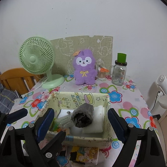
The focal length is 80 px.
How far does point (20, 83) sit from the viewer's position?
678 mm

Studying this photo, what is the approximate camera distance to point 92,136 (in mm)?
203

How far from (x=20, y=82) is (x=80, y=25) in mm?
817

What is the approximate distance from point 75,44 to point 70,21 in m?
0.17

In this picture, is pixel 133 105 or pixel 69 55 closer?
pixel 133 105

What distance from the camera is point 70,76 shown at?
1.896ft

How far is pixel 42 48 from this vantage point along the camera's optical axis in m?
0.30

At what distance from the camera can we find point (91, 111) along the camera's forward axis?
0.699ft

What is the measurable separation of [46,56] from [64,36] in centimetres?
22.7

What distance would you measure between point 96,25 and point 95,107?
0.47m

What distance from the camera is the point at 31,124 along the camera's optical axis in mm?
66

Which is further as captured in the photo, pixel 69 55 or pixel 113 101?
pixel 69 55

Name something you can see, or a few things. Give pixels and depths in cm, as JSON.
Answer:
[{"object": "fabric bin", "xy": [107, 139], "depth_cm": 12.4}, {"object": "purple plush", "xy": [84, 69], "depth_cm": 43.9}, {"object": "grey pouch", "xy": [82, 117], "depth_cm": 20.8}]

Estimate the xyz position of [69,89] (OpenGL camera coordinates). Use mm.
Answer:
(-81, -35, -441)

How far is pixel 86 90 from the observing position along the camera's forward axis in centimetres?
43.2

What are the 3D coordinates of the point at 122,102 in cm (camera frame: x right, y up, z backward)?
(18.4, -8.6, -33.0)

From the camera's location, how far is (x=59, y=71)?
60.1 cm

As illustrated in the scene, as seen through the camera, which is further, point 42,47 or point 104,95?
point 42,47
